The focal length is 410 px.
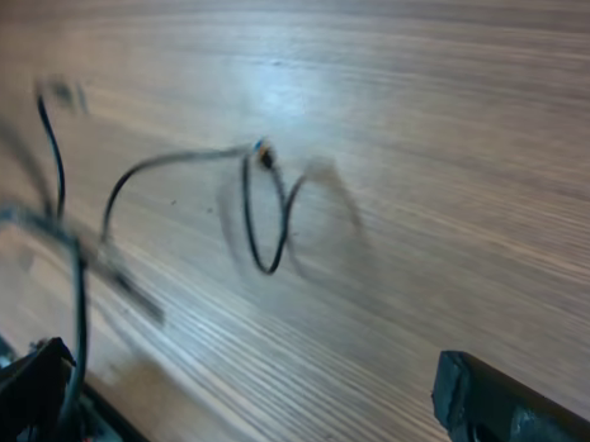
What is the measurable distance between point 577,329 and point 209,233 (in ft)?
1.039

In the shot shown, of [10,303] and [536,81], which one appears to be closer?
[536,81]

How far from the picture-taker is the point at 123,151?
49.6 cm

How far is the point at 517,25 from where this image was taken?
0.980 ft

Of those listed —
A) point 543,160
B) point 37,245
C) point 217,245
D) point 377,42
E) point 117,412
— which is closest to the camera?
point 543,160

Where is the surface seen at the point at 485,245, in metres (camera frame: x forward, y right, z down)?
(0.310, 0.136, 0.017)

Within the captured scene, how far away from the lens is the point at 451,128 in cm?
31.9

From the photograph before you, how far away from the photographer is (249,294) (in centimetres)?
40.8

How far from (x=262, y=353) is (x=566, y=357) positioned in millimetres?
243

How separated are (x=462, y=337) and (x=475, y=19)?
0.768 feet

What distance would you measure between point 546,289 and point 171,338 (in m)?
0.364

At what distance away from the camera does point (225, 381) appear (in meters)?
0.424

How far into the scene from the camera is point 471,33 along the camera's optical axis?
0.312 metres

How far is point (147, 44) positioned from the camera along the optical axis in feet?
1.557

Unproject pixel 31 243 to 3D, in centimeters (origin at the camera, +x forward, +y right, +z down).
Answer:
(60.6, -41.4, 3.6)

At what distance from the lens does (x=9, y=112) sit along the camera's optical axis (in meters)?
0.634

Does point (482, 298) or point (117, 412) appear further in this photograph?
point (117, 412)

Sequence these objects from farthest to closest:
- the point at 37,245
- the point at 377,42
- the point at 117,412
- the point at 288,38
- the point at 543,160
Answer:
1. the point at 37,245
2. the point at 117,412
3. the point at 288,38
4. the point at 377,42
5. the point at 543,160

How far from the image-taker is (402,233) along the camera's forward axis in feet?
1.107

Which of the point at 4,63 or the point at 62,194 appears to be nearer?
the point at 62,194

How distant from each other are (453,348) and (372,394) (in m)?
0.079

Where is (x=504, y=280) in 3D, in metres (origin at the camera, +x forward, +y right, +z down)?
(0.304, 0.147, 0.042)
